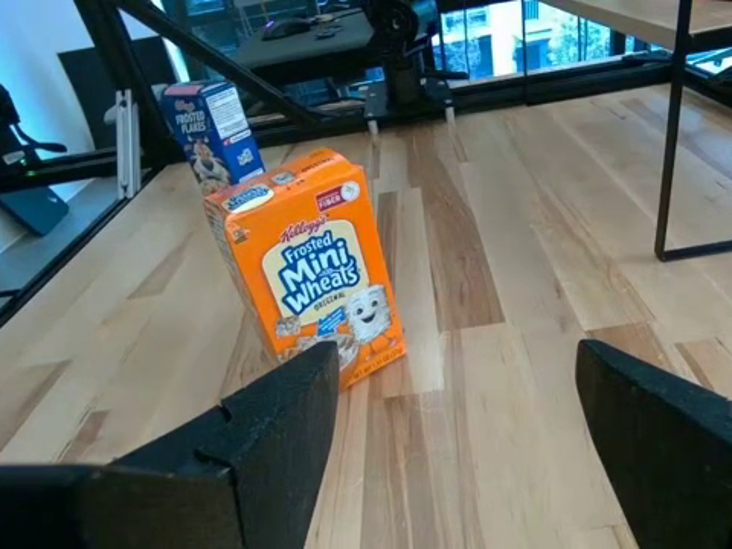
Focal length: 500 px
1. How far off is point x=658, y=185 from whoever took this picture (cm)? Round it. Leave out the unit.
41
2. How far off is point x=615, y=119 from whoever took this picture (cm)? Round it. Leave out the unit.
56
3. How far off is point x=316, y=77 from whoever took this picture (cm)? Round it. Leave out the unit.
104
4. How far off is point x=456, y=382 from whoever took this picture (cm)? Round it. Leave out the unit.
28
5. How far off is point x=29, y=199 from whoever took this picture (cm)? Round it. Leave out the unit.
324
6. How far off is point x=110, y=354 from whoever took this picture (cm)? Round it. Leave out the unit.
38
